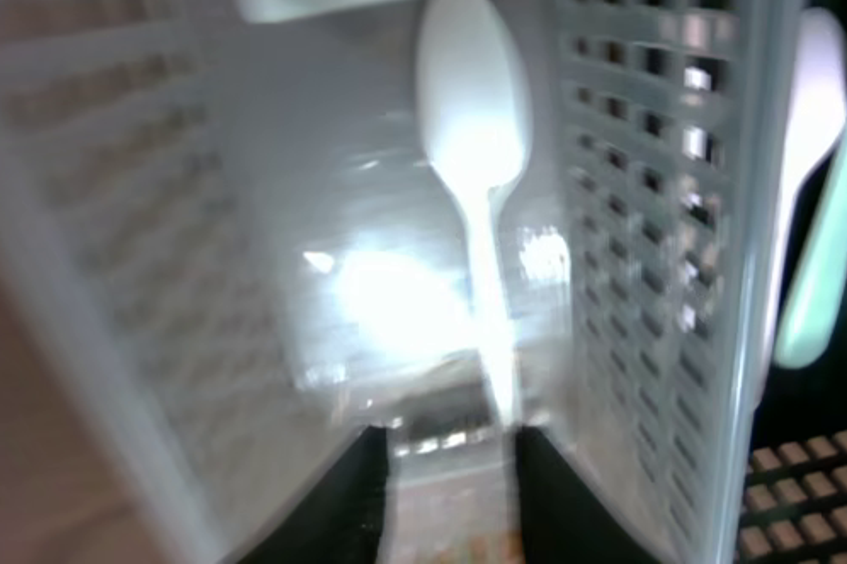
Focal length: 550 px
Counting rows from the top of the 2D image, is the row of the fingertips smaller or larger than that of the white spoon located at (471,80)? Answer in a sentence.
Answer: The row number is larger for the fingertips.
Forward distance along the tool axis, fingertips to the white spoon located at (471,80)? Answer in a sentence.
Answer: Only counting the approach direction, the white spoon located at (471,80) is forward of the fingertip plane by 0.10 m.
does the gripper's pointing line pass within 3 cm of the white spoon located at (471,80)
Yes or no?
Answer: No
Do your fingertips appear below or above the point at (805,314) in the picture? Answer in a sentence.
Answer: The fingertips appear below the point at (805,314) in the picture.
